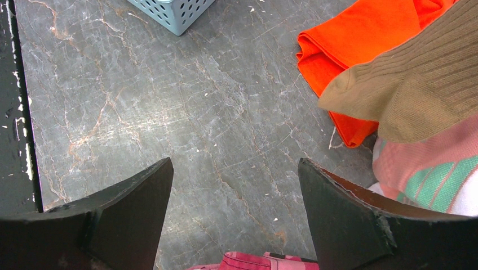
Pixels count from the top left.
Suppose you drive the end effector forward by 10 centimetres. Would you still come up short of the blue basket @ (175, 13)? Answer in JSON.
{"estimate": true}
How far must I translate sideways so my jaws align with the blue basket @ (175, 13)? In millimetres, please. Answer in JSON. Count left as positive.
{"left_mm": 74}
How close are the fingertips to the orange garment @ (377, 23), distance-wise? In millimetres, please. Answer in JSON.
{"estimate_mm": 335}
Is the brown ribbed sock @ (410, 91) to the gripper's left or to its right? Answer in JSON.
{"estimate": "right"}
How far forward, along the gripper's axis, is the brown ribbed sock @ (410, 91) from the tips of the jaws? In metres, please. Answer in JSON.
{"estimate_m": 0.047}
